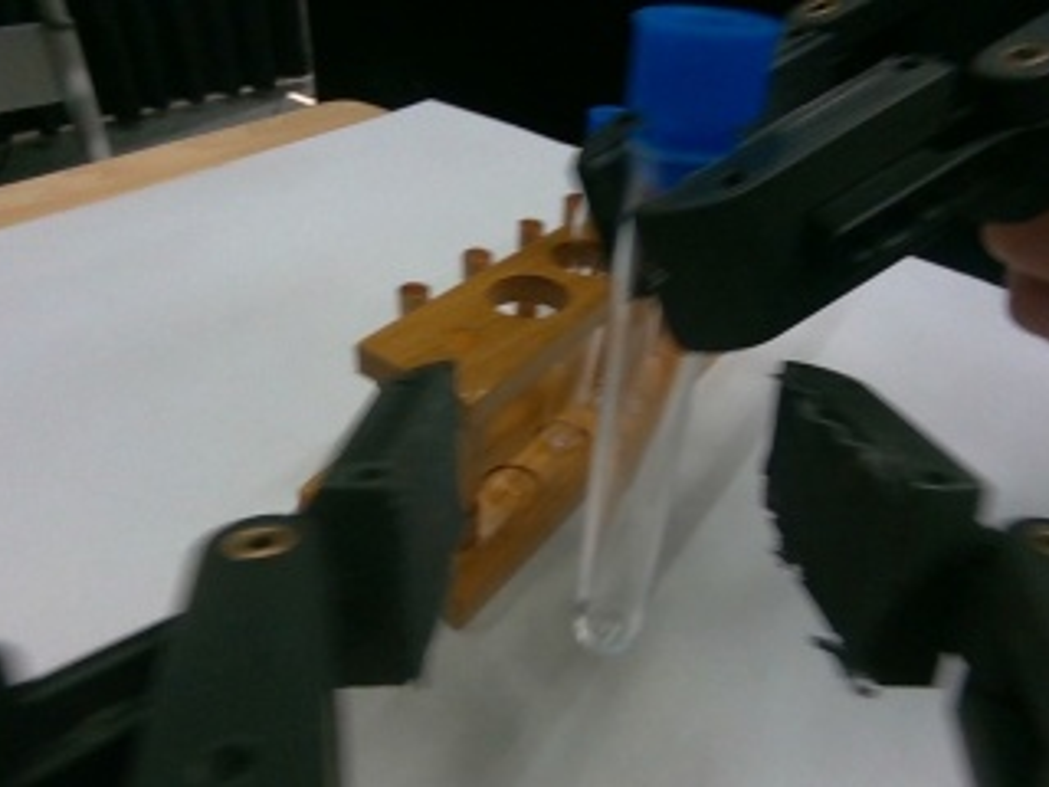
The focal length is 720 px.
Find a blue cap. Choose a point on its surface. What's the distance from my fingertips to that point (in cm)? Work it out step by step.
Where the fingertips would meet: at (612, 441), depth ≈ 11.4 cm
Blue cap: at (703, 44), depth ≈ 7.6 cm
Ahead = object depth - fingertip depth = 7.6 - 11.4 = -3.8 cm
Right of the fingertips ≈ 0.7 cm
Down from the fingertips ≈ -4.5 cm
Total distance = sqrt(ahead^2 + right^2 + down^2) = sqrt((-3.8)^2 + 0.7^2 + (-4.5)^2) = 5.9 cm
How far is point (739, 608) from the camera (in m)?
0.223
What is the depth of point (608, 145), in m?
0.097
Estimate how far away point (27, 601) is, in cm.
19.9
